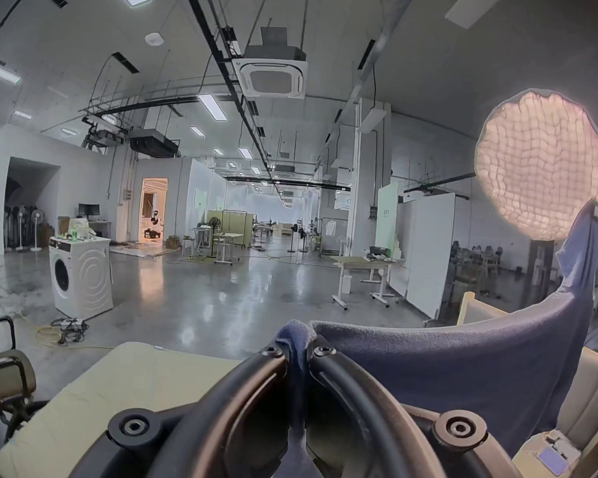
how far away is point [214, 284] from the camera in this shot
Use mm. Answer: 3851 mm
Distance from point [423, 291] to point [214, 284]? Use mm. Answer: 3519 mm
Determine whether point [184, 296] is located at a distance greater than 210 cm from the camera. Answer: yep
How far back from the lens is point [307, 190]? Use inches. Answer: 296.0 in
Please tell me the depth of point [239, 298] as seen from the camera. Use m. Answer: 3.364 m
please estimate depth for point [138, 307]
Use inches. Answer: 93.3 in
